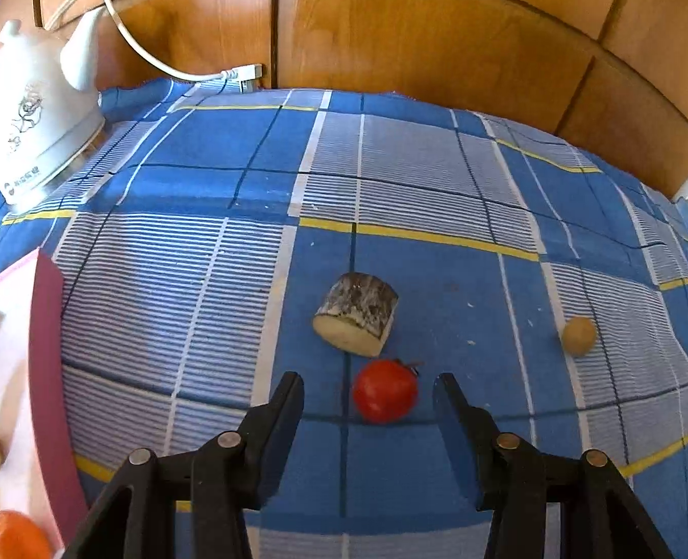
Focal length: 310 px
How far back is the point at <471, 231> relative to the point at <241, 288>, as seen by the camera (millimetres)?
40
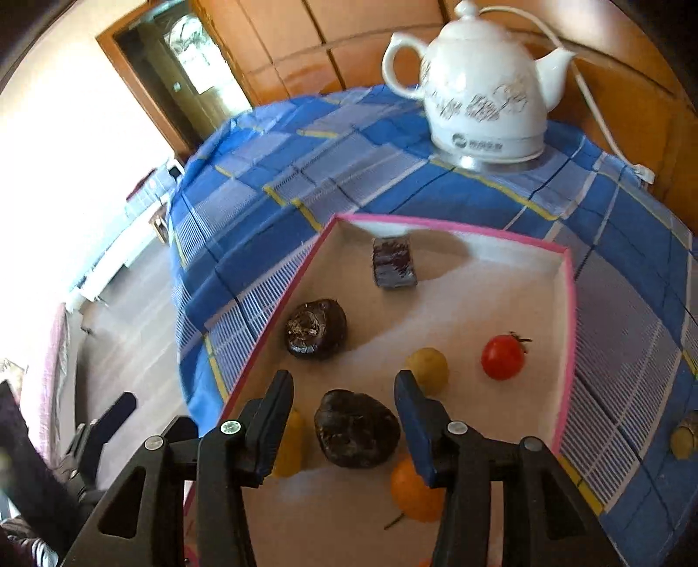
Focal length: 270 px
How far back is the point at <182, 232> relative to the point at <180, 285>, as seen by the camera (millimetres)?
111
